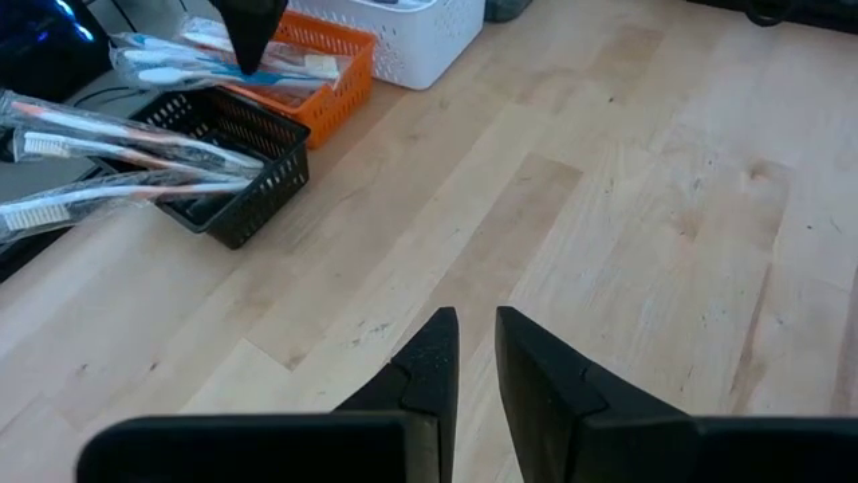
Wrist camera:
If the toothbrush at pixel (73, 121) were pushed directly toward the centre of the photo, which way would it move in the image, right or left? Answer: right
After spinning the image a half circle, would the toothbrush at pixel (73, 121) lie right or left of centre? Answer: right
